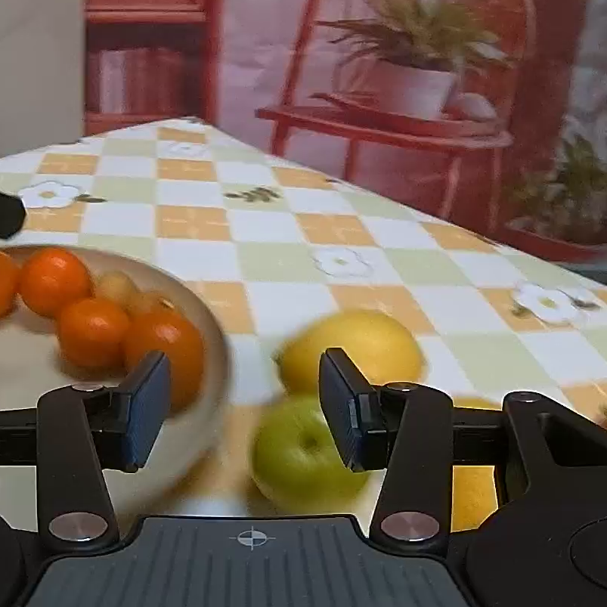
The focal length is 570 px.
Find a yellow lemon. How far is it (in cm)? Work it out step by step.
Location: (378, 343)
Opposite edges: (277, 357), (416, 341)
Span in the image = √((416 - 277)² + (357 - 341)²) = 140 px
Physical span ≈ 6.0 cm
Depth = focal length × physical span / span in the image = 570 × 6.0 / 140 = 24.4 cm
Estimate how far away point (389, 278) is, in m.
0.38
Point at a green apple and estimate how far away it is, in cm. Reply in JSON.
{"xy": [298, 469], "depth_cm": 18.3}
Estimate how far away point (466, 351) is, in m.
0.31
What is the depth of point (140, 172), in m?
0.50
